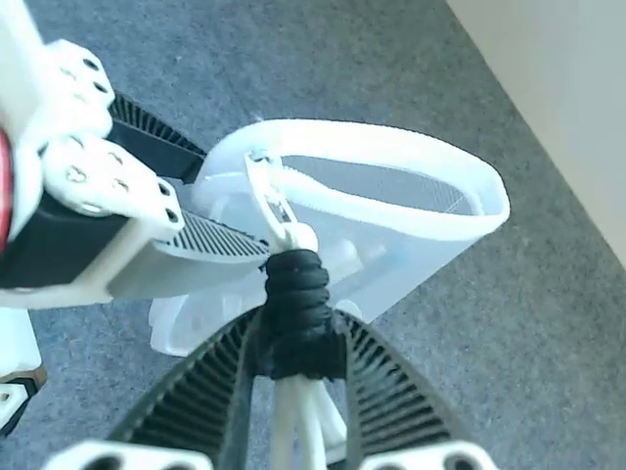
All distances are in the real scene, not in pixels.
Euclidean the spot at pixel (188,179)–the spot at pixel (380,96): 297mm.
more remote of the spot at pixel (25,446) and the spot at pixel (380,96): The spot at pixel (380,96).
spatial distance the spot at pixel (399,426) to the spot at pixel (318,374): 33mm.
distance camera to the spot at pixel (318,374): 115mm.
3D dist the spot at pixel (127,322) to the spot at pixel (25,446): 94mm.
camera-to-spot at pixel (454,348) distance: 384mm.
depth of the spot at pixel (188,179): 214mm.
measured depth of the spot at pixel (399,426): 86mm.
